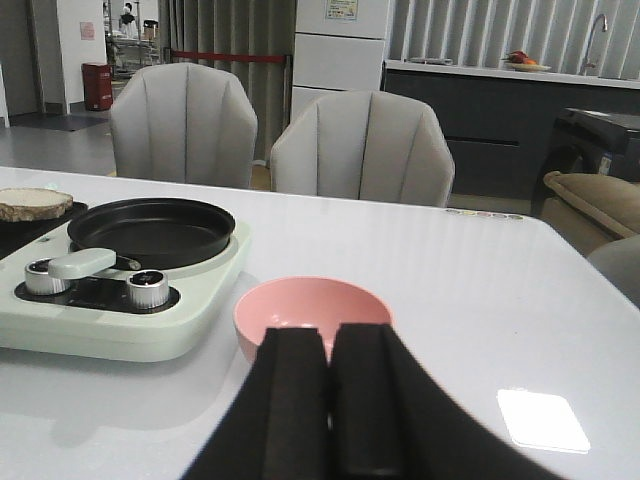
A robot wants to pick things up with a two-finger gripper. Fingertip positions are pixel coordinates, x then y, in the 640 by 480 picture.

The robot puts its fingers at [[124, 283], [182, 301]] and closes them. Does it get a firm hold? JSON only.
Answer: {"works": true}

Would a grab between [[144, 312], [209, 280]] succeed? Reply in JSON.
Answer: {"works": false, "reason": "slips"}

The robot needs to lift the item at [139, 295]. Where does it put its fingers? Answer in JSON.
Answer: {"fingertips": [[111, 298], [182, 291]]}

